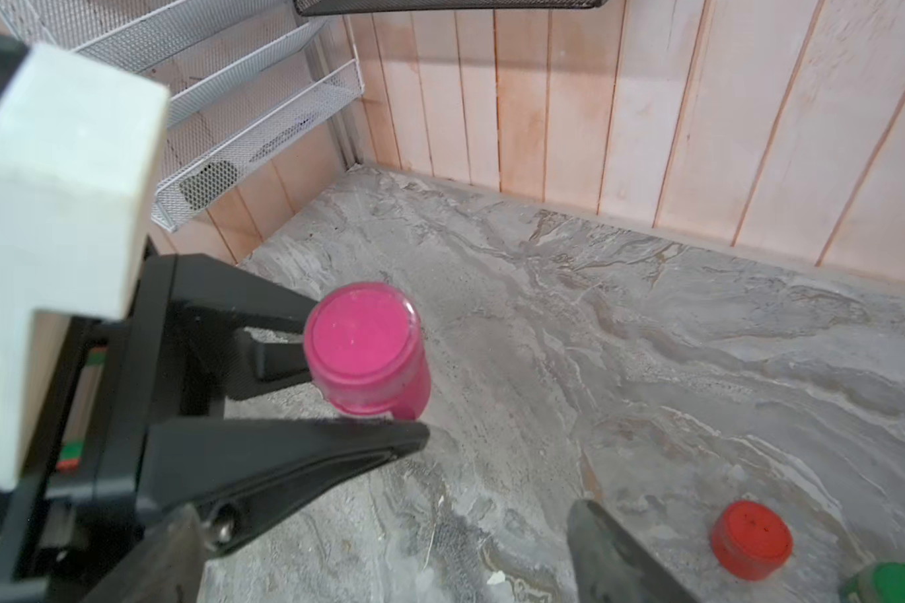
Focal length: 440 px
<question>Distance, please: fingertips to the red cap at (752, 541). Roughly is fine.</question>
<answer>The red cap at (752, 541) is 29 cm away.</answer>
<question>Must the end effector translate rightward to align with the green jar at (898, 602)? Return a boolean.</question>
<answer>true</answer>
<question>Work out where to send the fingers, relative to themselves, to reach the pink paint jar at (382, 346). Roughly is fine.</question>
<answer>Move 0 cm left, 2 cm up and 3 cm forward.</answer>
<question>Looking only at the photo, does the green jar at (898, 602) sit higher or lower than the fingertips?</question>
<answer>In the photo, the green jar at (898, 602) appears lower than the fingertips.</answer>
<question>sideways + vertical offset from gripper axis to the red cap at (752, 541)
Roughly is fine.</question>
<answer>The in-plane displacement from the gripper axis to the red cap at (752, 541) amounts to 21 cm right and 16 cm down.</answer>
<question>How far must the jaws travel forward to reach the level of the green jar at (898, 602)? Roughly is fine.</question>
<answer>About 8 cm.</answer>
